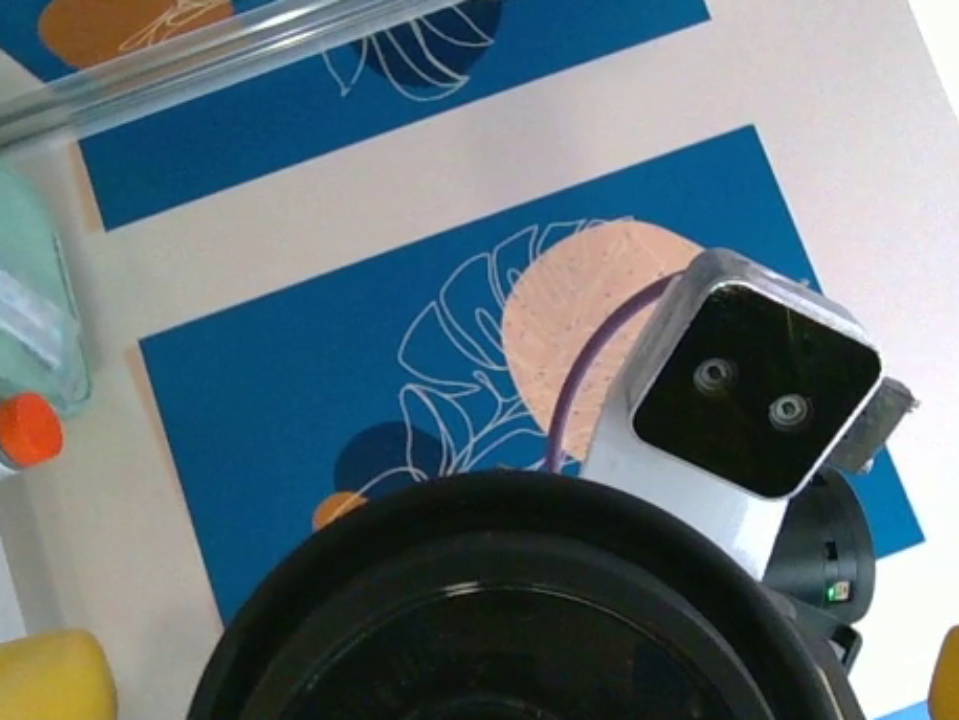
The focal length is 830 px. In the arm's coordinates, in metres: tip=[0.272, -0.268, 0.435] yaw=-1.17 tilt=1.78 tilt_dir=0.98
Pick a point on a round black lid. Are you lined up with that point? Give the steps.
Round black lid: at (505, 702)
Where the gripper would land if lowered vertically: (460, 695)
Error right in the image ≈ 0.003 m
Error up in the image ≈ 0.004 m
Image right, in the arm's axes = (cos(yaw), sin(yaw)) = (cos(-1.17), sin(-1.17)) = (0.390, -0.921)
Image up, in the arm's axes = (-sin(yaw), cos(yaw)) = (0.921, 0.390)
Move = error right × image right + error up × image up = 0.003 × (0.390, -0.921) + 0.004 × (0.921, 0.390) = (0.005, -0.001) m
Target = tip + move = (0.272, -0.268) + (0.005, -0.001) = (0.277, -0.269) m
Distance to move = √(0.005² + (-0.001)²) = 0.005 m
Lined up (within 0.02 m)? 0.005 < 0.02, so yes
